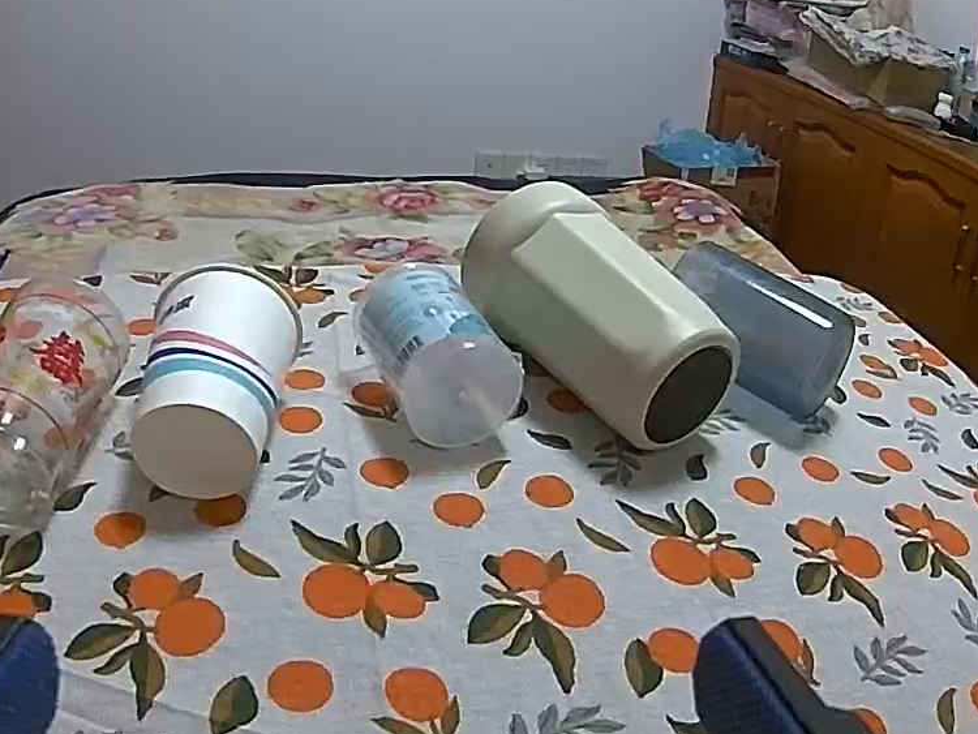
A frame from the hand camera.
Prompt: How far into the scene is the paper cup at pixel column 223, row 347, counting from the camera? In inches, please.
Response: I'd estimate 12.4 inches.

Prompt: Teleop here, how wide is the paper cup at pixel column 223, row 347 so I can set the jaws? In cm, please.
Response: The paper cup at pixel column 223, row 347: about 5.6 centimetres.

